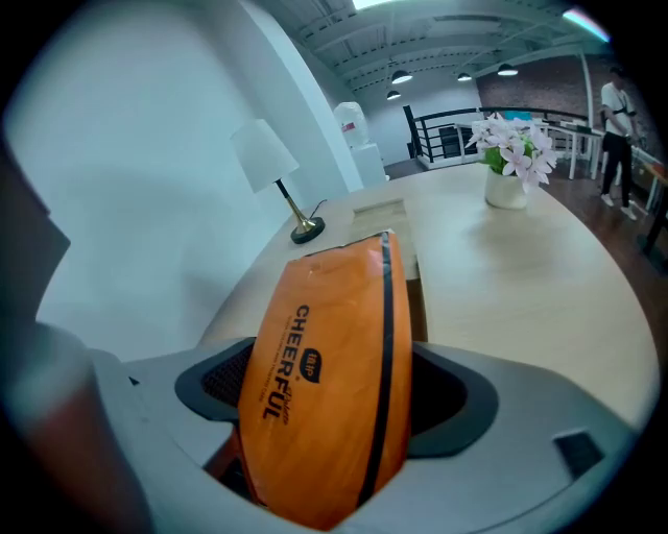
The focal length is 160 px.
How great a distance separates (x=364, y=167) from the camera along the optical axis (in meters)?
1.360

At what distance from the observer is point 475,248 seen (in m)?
0.227

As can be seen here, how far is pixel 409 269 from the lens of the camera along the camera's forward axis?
0.564 ft

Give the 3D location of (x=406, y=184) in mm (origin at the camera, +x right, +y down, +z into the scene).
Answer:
(276, -304, 520)

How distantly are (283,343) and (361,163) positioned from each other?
1.644 metres

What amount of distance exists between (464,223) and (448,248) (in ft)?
0.297

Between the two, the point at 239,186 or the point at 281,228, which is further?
the point at 281,228

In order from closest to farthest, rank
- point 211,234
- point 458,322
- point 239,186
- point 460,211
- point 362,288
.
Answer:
point 362,288 < point 458,322 < point 460,211 < point 211,234 < point 239,186

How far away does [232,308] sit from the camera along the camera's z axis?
0.427 meters

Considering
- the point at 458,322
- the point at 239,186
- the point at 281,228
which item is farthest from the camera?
the point at 281,228

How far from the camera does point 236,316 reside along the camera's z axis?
0.388 meters

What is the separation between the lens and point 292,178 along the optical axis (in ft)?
3.130

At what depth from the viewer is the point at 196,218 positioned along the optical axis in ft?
1.351

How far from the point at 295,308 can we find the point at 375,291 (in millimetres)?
49

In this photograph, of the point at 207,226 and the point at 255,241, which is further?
the point at 255,241

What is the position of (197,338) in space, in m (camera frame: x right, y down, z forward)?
(-0.415, 0.225, 0.374)

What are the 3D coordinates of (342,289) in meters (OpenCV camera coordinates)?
(0.006, 0.014, 0.091)

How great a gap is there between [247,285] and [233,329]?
0.163 metres

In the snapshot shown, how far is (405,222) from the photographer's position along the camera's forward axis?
0.244 meters

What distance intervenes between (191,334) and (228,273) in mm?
235

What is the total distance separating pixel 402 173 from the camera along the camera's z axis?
2940mm

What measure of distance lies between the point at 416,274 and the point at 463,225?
0.774 feet

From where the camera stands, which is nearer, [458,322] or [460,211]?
[458,322]
